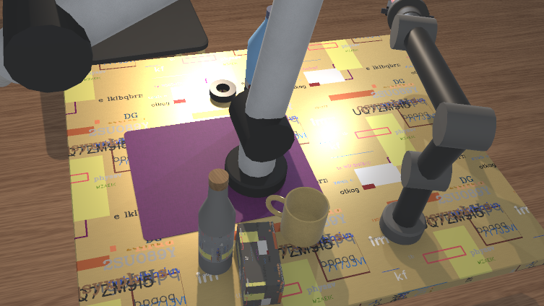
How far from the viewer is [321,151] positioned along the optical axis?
1200 mm

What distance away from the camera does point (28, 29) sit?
1.959ft

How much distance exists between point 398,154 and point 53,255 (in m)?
1.234

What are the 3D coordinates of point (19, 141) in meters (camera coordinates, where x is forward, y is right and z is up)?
(2.178, -0.992, 0.047)

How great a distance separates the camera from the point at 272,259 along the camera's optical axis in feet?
3.035

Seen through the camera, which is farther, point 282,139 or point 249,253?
point 282,139

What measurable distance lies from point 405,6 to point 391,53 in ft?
1.195

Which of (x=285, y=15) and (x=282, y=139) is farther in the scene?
(x=282, y=139)

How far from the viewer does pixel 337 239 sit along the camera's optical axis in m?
1.046

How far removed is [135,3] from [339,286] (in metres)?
0.594

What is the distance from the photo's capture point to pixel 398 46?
100.3 centimetres

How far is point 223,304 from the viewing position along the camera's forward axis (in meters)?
0.933

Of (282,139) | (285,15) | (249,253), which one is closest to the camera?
(285,15)

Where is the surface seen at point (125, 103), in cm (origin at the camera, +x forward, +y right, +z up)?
(124.5, -33.0, 11.1)

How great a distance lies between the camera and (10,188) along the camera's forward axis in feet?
6.619

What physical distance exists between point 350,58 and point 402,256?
60.3 centimetres

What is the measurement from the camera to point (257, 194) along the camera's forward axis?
42.62 inches

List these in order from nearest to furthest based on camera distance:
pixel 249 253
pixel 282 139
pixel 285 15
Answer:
pixel 285 15 < pixel 249 253 < pixel 282 139

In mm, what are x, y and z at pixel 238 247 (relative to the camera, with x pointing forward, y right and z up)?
(963, -58, -165)

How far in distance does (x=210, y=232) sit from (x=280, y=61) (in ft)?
0.970

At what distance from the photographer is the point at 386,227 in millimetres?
1043

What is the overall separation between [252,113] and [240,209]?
203mm
